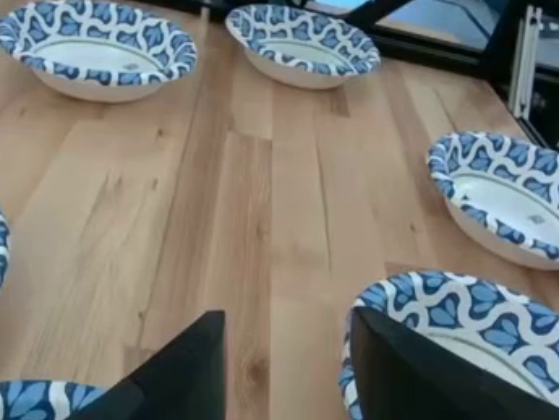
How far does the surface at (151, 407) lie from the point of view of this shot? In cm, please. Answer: 6.2
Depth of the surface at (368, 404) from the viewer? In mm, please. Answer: 93
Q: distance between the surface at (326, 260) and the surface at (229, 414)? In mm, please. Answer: 150
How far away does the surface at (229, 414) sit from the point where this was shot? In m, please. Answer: 0.269
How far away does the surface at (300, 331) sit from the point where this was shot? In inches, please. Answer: 12.8
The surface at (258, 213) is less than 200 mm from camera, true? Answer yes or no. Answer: No
